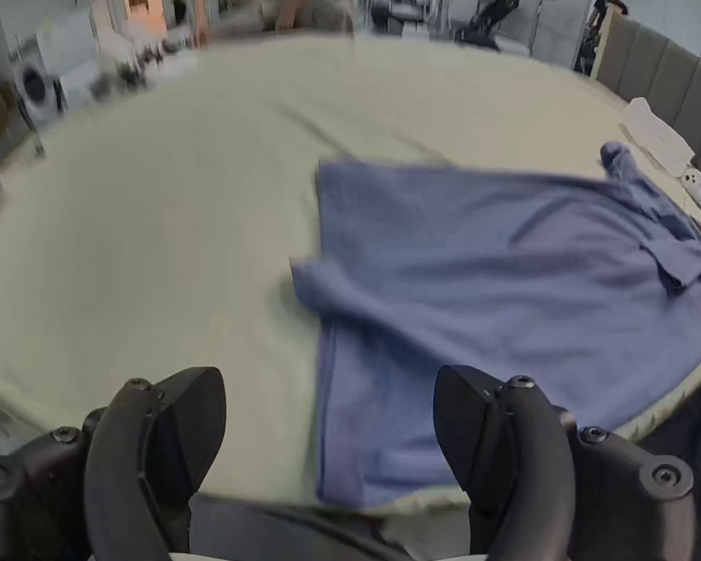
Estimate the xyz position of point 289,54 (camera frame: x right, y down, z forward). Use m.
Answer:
(-0.150, -0.569, 0.596)

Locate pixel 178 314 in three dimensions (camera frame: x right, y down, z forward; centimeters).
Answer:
(-13.3, 3.1, 20.7)

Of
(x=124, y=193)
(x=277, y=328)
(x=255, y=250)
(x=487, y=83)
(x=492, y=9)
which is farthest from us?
(x=492, y=9)

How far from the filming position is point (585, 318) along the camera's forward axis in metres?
0.22

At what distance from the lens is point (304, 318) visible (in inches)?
8.41

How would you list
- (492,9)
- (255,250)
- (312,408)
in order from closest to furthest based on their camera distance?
1. (312,408)
2. (255,250)
3. (492,9)

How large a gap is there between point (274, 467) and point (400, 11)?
435.1cm

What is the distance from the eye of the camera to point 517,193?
29.5cm

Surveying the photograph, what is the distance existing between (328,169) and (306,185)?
3.2 centimetres

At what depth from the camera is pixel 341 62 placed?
1.812 ft

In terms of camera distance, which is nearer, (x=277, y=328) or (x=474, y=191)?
(x=277, y=328)

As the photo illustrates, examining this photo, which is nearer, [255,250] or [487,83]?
[255,250]

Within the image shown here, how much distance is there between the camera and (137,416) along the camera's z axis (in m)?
0.06

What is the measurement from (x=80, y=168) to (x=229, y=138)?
275 millimetres

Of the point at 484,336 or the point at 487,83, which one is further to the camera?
the point at 487,83

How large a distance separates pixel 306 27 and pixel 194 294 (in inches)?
51.56

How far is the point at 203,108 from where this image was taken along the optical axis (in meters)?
0.41

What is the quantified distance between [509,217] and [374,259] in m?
0.15

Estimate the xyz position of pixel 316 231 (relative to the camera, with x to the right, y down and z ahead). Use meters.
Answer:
(-0.030, -0.042, 0.257)

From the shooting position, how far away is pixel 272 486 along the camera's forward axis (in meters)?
0.15

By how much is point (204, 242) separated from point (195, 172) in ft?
0.39

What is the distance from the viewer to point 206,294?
0.22 metres

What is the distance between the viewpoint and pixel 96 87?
50.4 cm
